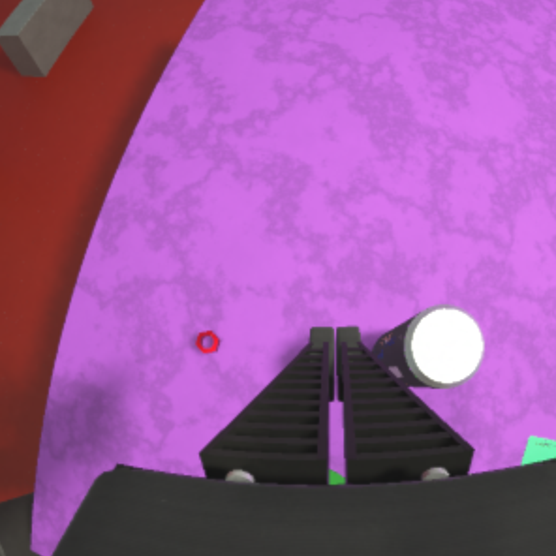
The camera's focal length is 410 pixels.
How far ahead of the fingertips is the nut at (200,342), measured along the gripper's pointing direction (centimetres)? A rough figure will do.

18 cm.

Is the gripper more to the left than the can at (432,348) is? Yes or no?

Yes.

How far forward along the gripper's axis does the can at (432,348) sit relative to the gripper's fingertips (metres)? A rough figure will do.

0.09 m.

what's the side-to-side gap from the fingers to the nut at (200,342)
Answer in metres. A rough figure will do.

0.12 m to the left.

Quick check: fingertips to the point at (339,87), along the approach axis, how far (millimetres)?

369 mm.

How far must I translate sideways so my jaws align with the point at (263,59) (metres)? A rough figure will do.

0.09 m to the left.

